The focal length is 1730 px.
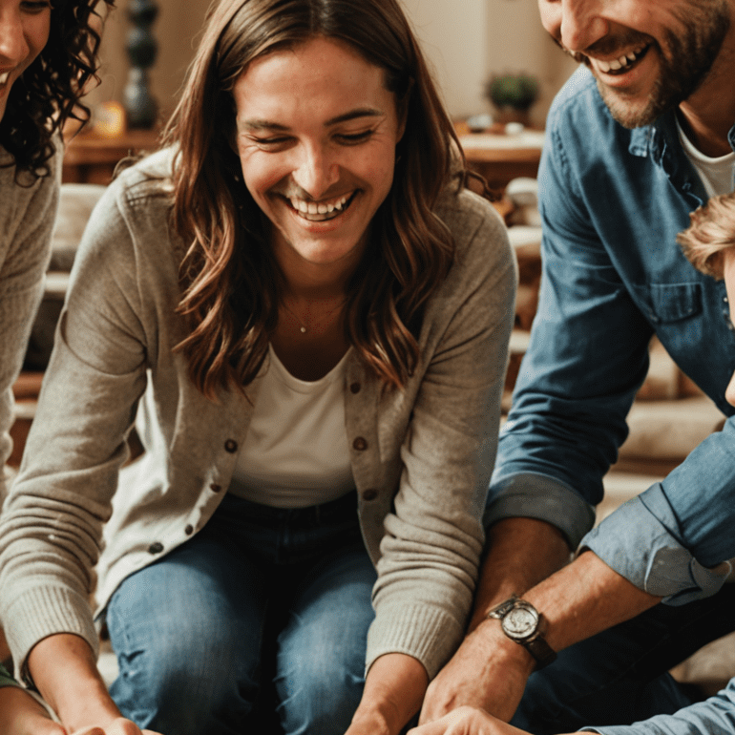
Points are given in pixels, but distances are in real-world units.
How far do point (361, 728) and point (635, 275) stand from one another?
71 centimetres

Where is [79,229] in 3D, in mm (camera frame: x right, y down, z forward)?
(-766, -367, 4583)

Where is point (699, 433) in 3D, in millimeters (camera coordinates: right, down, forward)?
(678, 135, 3559)

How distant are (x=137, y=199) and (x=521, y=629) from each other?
64 centimetres

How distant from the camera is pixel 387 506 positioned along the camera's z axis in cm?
200

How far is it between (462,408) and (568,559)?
26cm

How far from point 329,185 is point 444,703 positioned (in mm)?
541

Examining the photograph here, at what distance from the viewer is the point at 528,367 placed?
2185 millimetres

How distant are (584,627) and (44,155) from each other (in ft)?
2.98

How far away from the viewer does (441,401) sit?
1.93 m

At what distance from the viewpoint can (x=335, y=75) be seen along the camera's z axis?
5.90 ft

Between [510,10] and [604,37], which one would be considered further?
[510,10]

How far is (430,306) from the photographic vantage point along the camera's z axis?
194 cm

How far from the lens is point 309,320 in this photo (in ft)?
6.61

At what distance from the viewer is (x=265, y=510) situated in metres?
2.07

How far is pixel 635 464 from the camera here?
3.64 m

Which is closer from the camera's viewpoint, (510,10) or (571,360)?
(571,360)

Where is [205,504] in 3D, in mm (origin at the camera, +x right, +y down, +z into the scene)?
(-187, 158, 2000)

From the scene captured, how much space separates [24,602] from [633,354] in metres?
0.83

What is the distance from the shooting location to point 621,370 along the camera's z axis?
2152 millimetres
